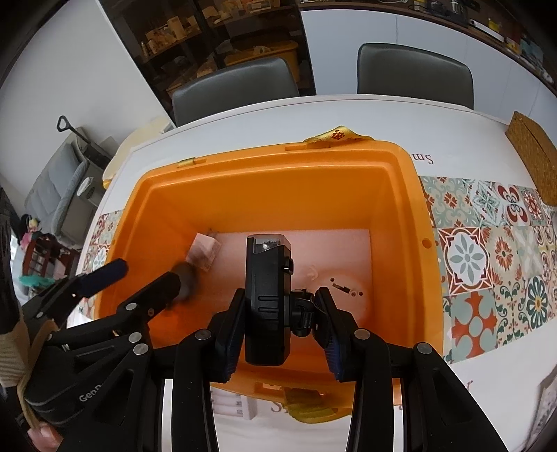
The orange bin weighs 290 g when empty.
Is the surface at column 342, row 344 located more distant from the camera compared to the surface at column 315, row 327? Write 1 for yes and 0 for no. 0
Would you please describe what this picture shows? A black robotic gripper is positioned over an orange bin holding a few small items, on a white table with chairs and a patterned tile-like surface nearby.
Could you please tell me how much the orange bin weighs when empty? 290 g
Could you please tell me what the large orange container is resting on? A white table
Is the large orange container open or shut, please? Open
Report the depth value at the point at column 343, row 289. Measure in centimeters. Number only. 20.9
Please tell me the depth of the surface at column 210, row 284 as seen from the camera. Measure in centimeters. Number only. 28.5
